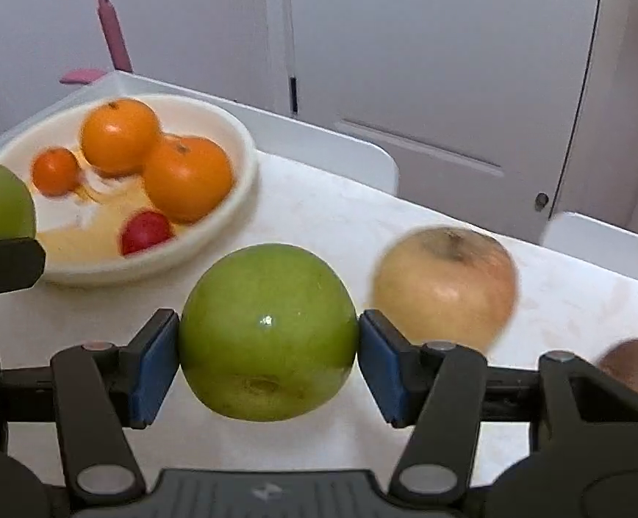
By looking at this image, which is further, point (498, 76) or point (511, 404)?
point (498, 76)

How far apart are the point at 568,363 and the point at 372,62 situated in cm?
132.9

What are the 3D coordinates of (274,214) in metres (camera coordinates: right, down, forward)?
(-0.030, -0.030, 0.366)

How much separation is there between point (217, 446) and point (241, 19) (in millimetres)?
1256

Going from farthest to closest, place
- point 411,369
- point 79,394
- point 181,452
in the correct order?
point 181,452
point 411,369
point 79,394

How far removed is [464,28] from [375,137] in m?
0.423

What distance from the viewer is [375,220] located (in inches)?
14.14

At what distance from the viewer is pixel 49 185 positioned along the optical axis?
0.359m

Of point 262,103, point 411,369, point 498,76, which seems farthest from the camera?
point 262,103

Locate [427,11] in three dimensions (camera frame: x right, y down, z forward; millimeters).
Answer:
(259, -556, 1146)

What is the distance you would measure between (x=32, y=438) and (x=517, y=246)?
30.3 centimetres

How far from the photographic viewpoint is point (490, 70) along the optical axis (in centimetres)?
116.1

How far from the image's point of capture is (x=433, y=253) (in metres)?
0.256

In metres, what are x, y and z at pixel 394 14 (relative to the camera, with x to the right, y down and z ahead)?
(0.187, -0.569, 1.192)

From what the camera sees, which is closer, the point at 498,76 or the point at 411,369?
the point at 411,369

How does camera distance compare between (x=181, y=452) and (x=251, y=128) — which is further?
(x=251, y=128)

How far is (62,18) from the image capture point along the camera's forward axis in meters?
0.840

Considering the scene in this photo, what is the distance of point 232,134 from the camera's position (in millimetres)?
388

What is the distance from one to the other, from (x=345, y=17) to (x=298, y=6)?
0.454 feet

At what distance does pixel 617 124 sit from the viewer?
107.4cm

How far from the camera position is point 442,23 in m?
1.148

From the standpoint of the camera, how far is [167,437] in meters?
0.250

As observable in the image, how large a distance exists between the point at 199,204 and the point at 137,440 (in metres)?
0.153
